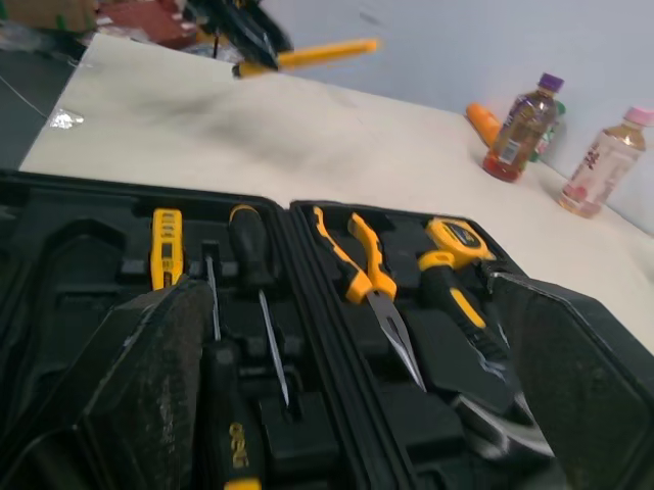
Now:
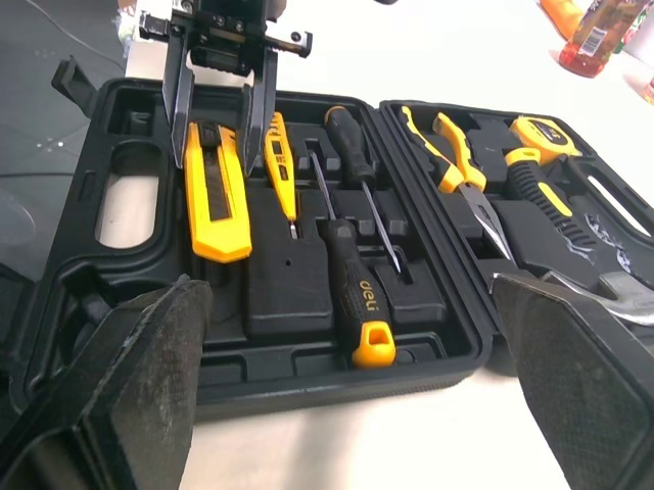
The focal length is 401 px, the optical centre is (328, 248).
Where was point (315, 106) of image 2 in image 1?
[220, 204]
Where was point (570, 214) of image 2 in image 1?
[483, 325]
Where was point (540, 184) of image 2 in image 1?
[452, 291]
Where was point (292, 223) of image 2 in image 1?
hidden
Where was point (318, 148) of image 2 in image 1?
[215, 252]
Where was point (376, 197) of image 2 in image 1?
[273, 309]
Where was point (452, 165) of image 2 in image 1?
[360, 272]
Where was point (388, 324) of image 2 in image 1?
[261, 480]
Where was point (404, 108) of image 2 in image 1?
[315, 209]
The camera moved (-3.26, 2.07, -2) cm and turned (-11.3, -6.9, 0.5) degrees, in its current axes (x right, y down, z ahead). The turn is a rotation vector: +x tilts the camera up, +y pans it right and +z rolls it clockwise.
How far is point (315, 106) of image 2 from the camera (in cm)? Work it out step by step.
In image 1: (220, 204)
Lens distortion: small
With the camera's turn undone = (220, 204) rotated by (11.3, 6.9, -0.5) degrees = (266, 124)
Parallax in x = 266 − 315 = -49 px
Pixels from centre = 266 − 328 = -62 px
Depth = (focal length × move right − pixels from centre × move ahead) ÷ parallax = (401 × (-3.26) − (-62) × (-2)) ÷ (-49) = (-1307.26 − 124) ÷ (-49) = -1431.26 ÷ (-49) = 29.2 cm
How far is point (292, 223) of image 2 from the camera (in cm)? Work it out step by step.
In image 1: hidden, so can't triangulate
Depth ≈ 22.1 cm
